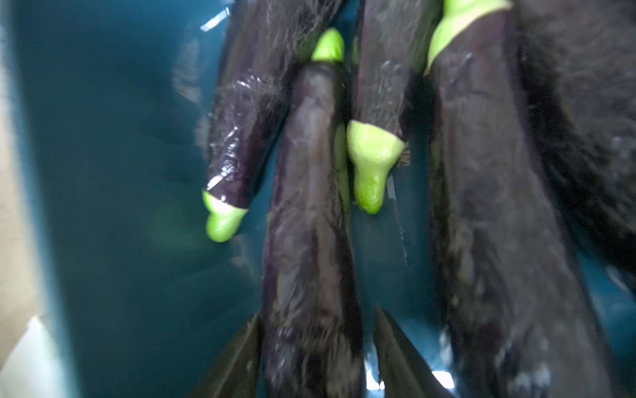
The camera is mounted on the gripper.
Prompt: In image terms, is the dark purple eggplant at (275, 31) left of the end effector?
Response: yes

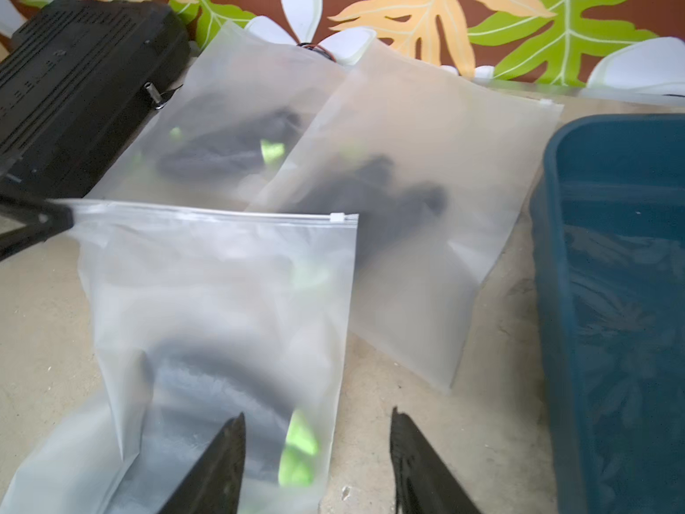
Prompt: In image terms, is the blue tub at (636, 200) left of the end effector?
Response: no

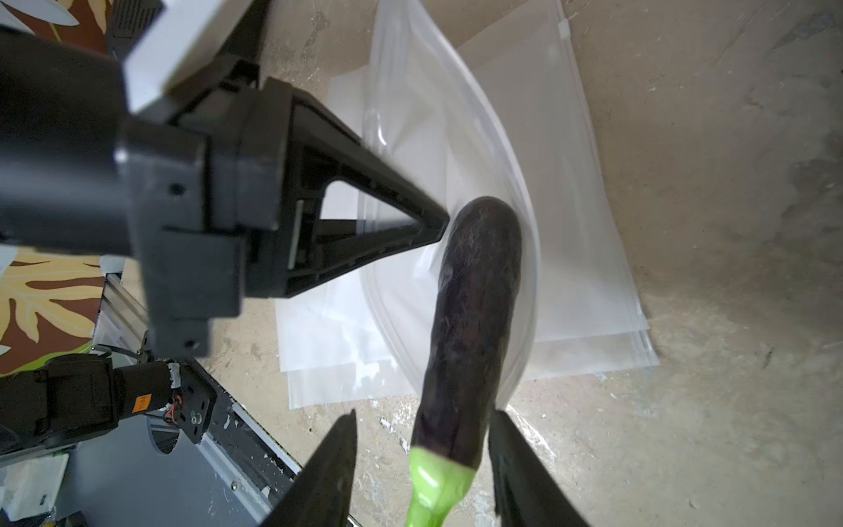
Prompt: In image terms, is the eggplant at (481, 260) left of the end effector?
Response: no

